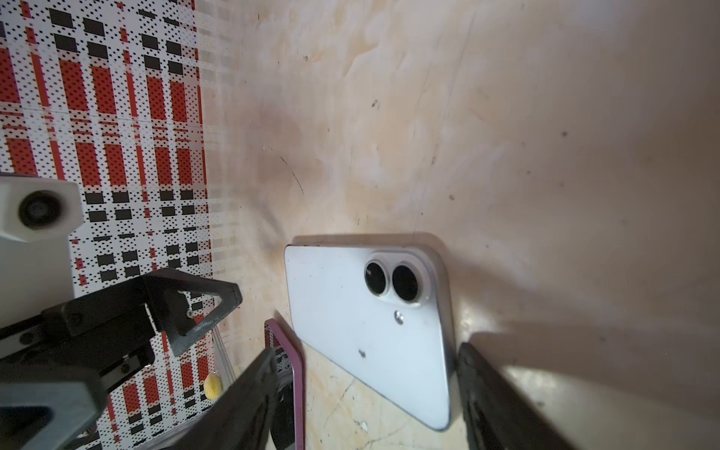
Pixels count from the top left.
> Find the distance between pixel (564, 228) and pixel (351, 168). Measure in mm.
~98 millimeters.
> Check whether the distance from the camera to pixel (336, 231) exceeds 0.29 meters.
No.
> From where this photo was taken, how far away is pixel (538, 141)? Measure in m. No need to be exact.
~0.07 meters.
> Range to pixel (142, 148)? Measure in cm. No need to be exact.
~47 centimeters.
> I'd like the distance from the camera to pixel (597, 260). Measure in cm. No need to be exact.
~6 centimeters.
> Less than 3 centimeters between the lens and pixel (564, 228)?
No.
